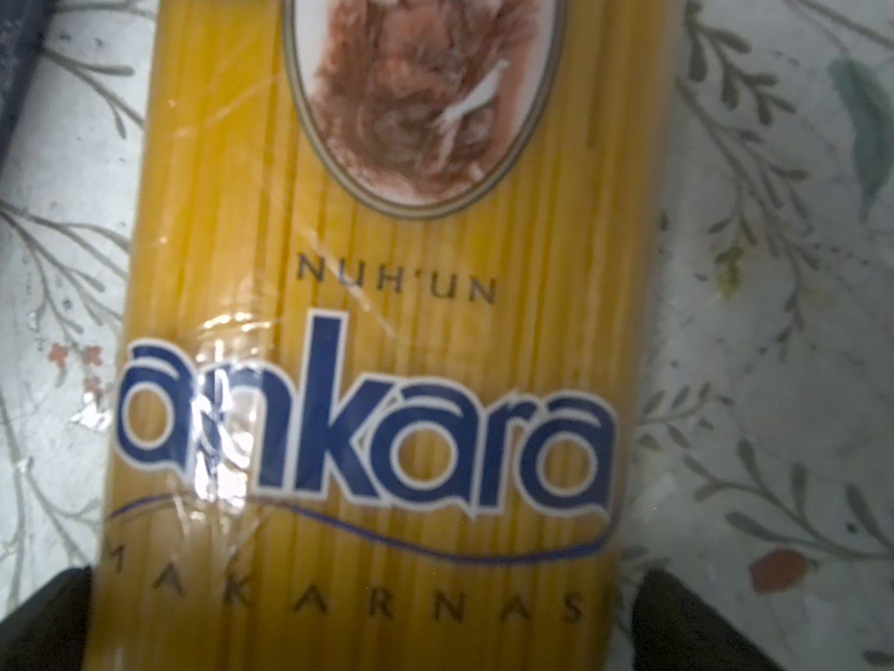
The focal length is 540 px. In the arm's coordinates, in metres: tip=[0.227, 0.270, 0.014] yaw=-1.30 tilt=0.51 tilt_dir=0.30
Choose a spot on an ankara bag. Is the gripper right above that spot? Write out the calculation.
Ankara bag: pixel (375, 323)
Going straight down, the gripper lands at: (360, 601)
Gap right in the image: about 0.002 m
Gap up in the image: about 0.045 m
Image right, in the arm's axes = (cos(yaw), sin(yaw)) = (cos(-1.30), sin(-1.30)) = (0.267, -0.964)
Image up, in the arm's axes = (-sin(yaw), cos(yaw)) = (0.964, 0.267)
Move = gap right * image right + gap up * image up = 0.002 * (0.267, -0.964) + 0.045 * (0.964, 0.267) = (0.044, 0.010) m
New position = tip + move = (0.227, 0.270) + (0.044, 0.010) = (0.271, 0.280) m
Distance to move = sqrt(0.044^2 + 0.010^2) = 0.045 m
Lined up (within 0.02 m)? 0.045 >= 0.02, so no
